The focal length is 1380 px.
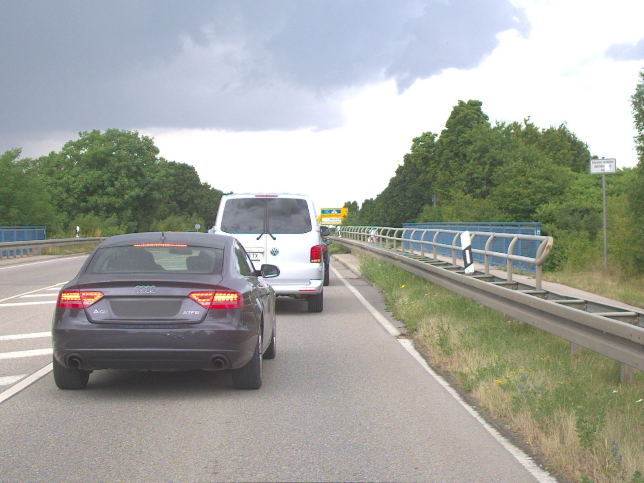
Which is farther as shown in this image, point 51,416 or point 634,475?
point 51,416

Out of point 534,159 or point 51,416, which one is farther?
point 534,159

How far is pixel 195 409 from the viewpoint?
10971 mm

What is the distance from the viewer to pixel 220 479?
7.93 metres

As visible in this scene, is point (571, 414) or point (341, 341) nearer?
point (571, 414)

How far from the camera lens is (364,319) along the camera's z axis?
20787 millimetres

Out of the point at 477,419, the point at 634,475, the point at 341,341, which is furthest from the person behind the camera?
the point at 341,341

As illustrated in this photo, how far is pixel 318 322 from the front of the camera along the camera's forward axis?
20355mm

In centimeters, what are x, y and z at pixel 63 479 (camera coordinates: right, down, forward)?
(-150, 137, 799)

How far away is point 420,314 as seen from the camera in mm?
18826

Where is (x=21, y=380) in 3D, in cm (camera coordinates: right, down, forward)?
(-281, 130, 1290)

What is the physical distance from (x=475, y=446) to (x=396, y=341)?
7961 millimetres

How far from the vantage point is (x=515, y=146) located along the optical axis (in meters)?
67.9

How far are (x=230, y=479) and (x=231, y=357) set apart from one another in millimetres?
3454

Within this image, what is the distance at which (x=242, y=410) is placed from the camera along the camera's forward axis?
1095 centimetres

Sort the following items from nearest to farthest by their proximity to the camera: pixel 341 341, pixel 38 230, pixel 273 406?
1. pixel 273 406
2. pixel 341 341
3. pixel 38 230

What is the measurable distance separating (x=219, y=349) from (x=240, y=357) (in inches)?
8.3

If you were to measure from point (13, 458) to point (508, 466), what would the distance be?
3.11 metres

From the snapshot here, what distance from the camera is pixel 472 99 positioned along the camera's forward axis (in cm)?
7044

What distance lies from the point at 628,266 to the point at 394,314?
10295mm

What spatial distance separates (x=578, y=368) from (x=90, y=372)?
13.7 feet

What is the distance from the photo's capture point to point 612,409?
9380 millimetres

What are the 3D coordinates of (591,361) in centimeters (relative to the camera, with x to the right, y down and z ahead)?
(248, 110, 1275)
